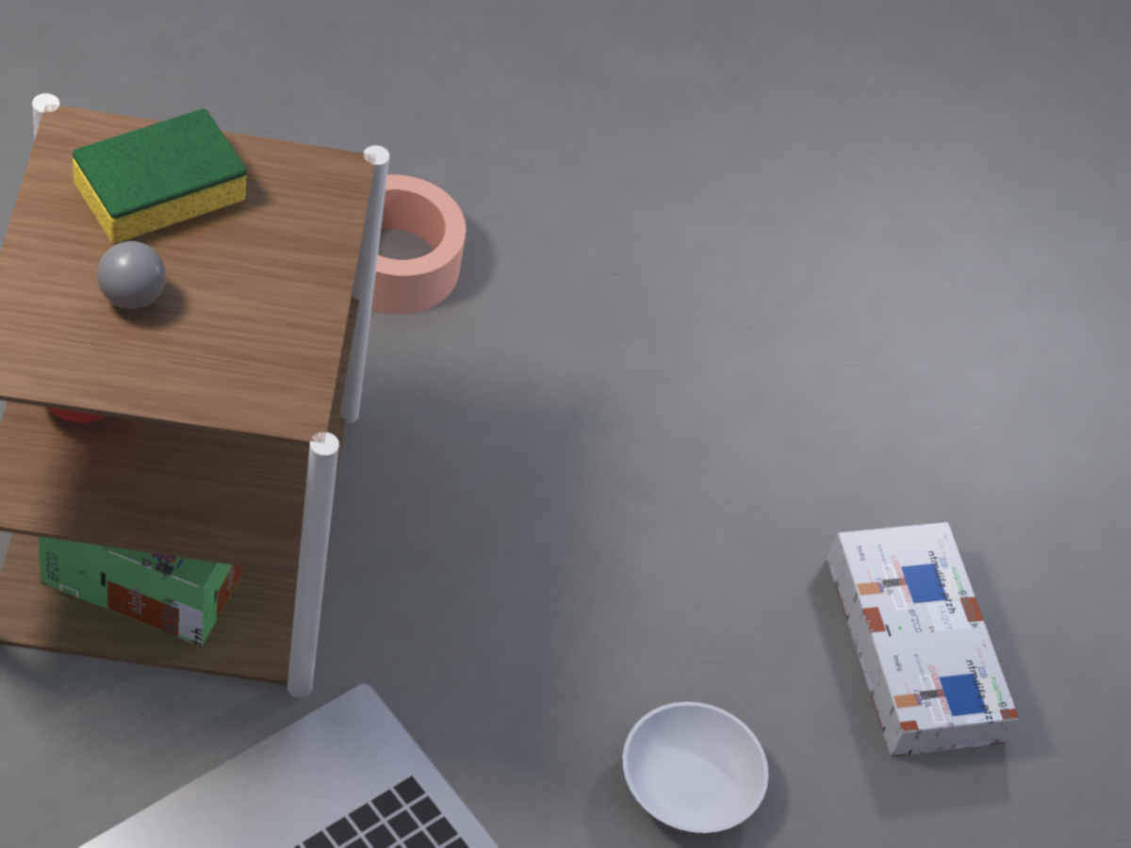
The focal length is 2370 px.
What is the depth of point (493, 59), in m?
2.109
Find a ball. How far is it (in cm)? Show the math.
Location: (131, 275)
Opposite edges: (107, 251), (154, 298)
Apparent size = √((154 - 107)² + (298 - 251)²) = 66 px
Real size ≈ 4.1 cm
Depth = focal length × real size / apparent size = 2370 × 4.1 / 66 = 147.2 cm
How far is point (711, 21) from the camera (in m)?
2.179
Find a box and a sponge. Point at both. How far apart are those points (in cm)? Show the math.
Box: pixel (921, 639), depth ≈ 175.2 cm
Sponge: pixel (158, 175), depth ≈ 153.8 cm
Difference in the image plane ≈ 61.6 cm
Depth difference = 175.2 - 153.8 = 21.4 cm
Distance = √(difference in the image plane² + depth difference²) = √(61.6² + 21.4²) = 65.2 cm
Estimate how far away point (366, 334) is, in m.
1.763
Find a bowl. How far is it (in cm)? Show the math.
Location: (695, 767)
Opposite edges: (623, 767), (767, 767)
Apparent size = 767 - 623 = 144 px
Real size ≈ 10.3 cm
Depth = focal length × real size / apparent size = 2370 × 10.3 / 144 = 169.5 cm
